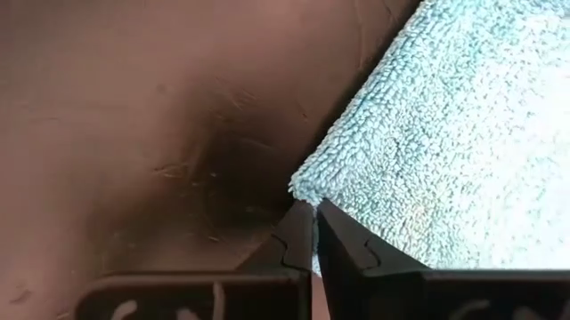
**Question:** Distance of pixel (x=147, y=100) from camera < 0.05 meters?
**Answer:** no

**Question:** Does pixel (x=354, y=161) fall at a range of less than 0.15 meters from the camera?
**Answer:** yes

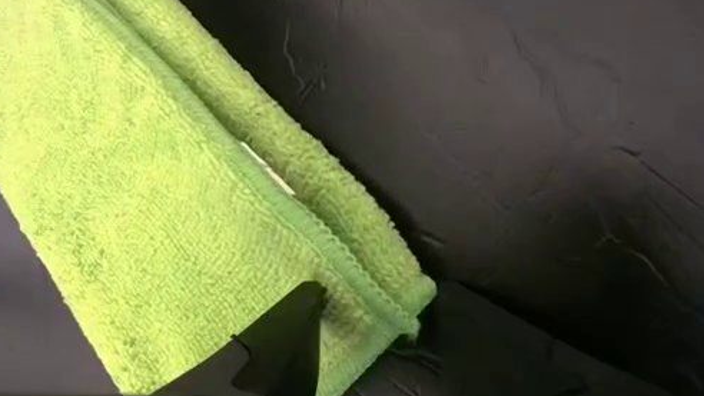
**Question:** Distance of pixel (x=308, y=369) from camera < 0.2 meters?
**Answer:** yes

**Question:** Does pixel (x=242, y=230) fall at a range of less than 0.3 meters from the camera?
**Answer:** yes

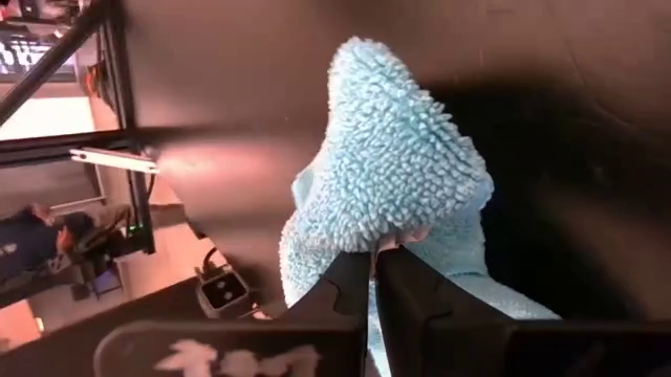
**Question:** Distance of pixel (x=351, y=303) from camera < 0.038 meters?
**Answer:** no

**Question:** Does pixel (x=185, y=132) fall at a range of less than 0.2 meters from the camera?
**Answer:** no

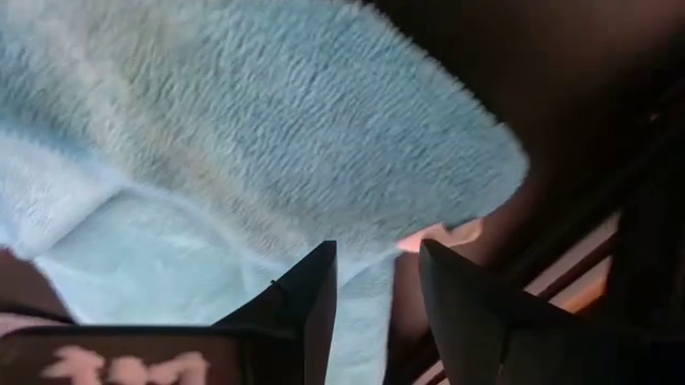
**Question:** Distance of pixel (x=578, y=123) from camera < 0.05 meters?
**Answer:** no

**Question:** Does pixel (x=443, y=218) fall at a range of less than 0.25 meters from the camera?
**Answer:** yes

